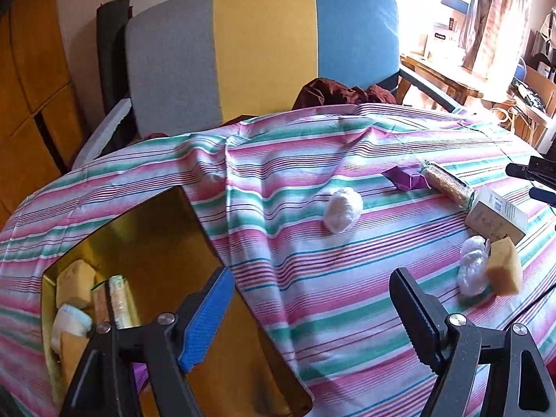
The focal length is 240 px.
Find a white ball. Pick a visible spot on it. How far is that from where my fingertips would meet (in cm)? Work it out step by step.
Where the fingertips would meet: pixel (310, 266), depth ≈ 13.1 cm
White ball: pixel (344, 210), depth ≈ 28.1 cm
Forward = object depth - fingertip depth = 28.1 - 13.1 = 15.0 cm
Right of the fingertips ≈ 3.9 cm
Down from the fingertips ≈ -2.7 cm
Distance = √(forward² + right² + down²) = √(15.0² + 3.9² + (-2.7)²) = 15.7 cm
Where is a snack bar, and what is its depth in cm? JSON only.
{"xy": [119, 302], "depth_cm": 19.4}
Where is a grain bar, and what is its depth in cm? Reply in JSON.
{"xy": [447, 185], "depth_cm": 33.8}
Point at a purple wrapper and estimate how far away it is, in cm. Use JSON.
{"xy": [404, 179], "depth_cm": 32.5}
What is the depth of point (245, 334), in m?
0.205
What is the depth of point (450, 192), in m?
0.337
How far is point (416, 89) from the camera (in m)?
1.218
